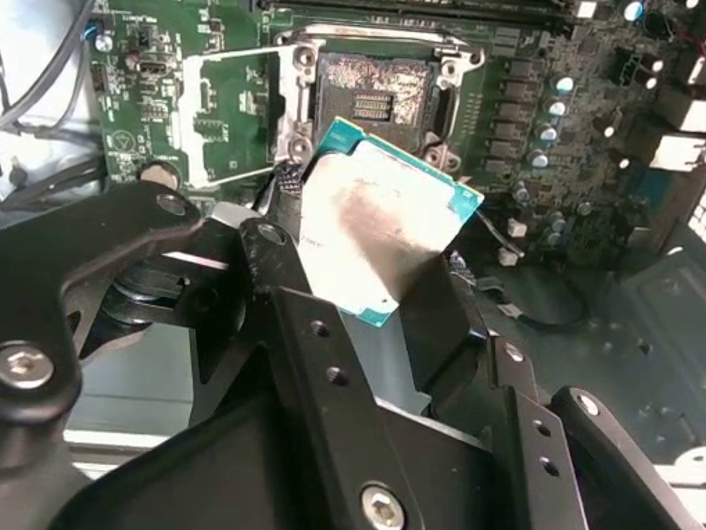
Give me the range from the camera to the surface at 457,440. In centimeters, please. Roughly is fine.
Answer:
Approx. 9cm
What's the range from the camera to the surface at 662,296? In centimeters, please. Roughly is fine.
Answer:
Approx. 27cm
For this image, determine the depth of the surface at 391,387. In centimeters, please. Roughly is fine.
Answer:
Approx. 25cm
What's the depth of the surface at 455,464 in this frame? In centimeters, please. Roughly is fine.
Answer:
Approx. 8cm
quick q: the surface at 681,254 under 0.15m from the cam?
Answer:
No
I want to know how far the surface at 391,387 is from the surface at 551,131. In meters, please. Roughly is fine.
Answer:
Approx. 0.15m
